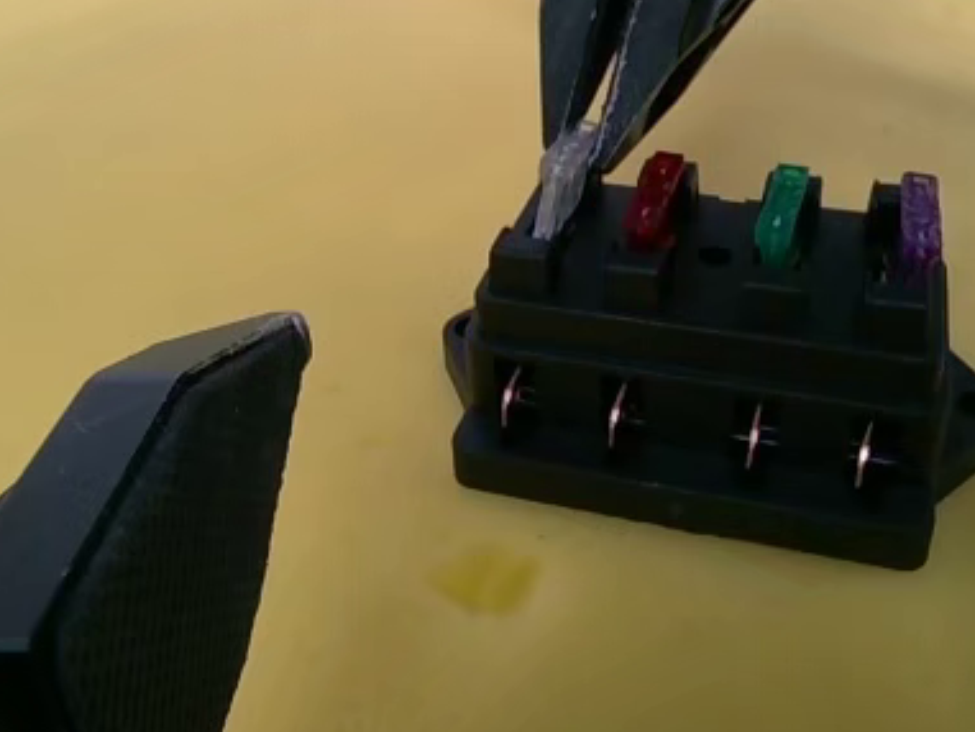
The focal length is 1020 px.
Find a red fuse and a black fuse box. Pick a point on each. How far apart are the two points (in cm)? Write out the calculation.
Red fuse: at (653, 211), depth: about 14.4 cm
Black fuse box: at (699, 382), depth: about 13.5 cm
Offset across the image: about 2.4 cm
Depth offset = 14.4 - 13.5 = 0.9 cm
Straight-line distance = sqrt(offset across the image^2 + depth offset^2) = sqrt(2.4^2 + 0.9^2) = 2.6 cm
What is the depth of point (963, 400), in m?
0.145
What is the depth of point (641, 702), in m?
0.116
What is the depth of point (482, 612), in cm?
12.7
